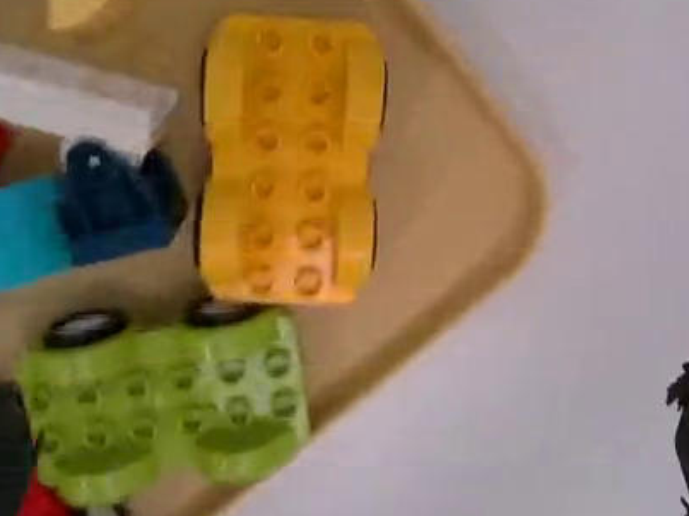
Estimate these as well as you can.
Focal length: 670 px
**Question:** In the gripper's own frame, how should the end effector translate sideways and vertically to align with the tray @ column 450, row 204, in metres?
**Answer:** It's 0.036 m to the right and 0.049 m down in the gripper's frame.

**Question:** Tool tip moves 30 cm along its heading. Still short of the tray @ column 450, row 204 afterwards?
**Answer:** nope

